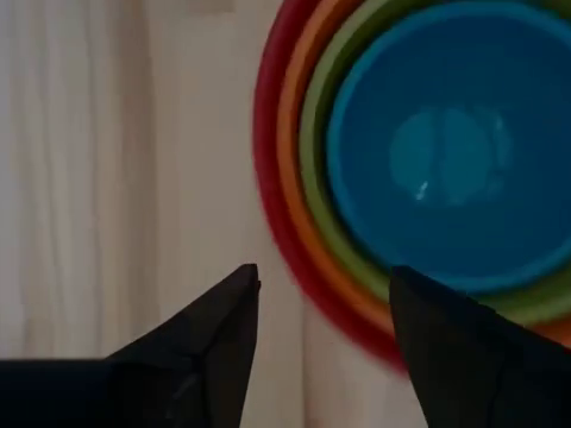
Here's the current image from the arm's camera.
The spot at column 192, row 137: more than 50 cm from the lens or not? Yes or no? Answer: No.
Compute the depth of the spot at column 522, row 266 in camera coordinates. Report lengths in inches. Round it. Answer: 8 in.
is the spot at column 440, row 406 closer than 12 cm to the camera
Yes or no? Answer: Yes.
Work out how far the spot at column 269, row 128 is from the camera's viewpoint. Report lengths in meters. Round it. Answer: 0.19 m.
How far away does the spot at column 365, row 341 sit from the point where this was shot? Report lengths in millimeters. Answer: 193 mm.
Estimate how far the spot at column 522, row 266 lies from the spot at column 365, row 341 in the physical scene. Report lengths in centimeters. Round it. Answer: 10 cm.
